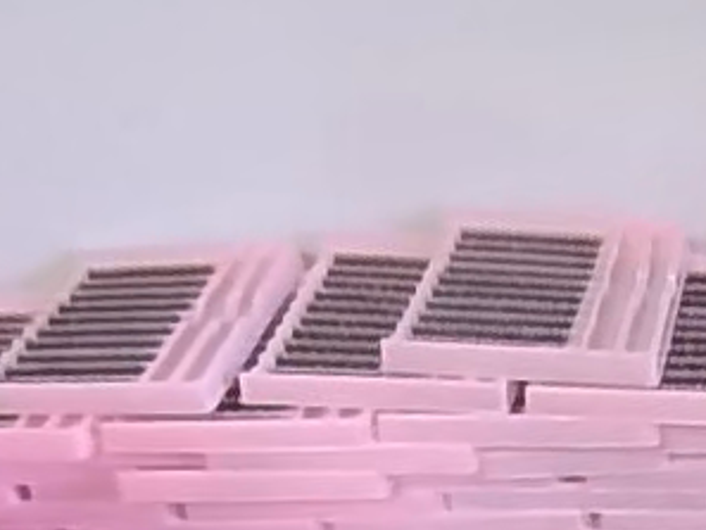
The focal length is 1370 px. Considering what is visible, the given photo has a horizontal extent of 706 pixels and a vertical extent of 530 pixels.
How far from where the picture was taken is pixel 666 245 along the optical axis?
0.72m

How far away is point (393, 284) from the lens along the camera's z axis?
2.485 ft

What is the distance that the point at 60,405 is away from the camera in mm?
696

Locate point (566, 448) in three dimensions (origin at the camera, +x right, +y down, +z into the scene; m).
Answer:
(0.103, 0.088, 0.648)

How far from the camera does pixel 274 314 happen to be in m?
0.73

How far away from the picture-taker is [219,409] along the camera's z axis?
2.224ft

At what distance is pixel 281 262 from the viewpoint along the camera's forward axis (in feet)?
2.54

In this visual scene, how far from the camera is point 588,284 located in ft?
2.29

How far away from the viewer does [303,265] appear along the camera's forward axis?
0.78m

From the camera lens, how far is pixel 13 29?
104.6cm

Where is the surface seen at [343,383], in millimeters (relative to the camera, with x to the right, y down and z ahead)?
(-3, 57, 666)
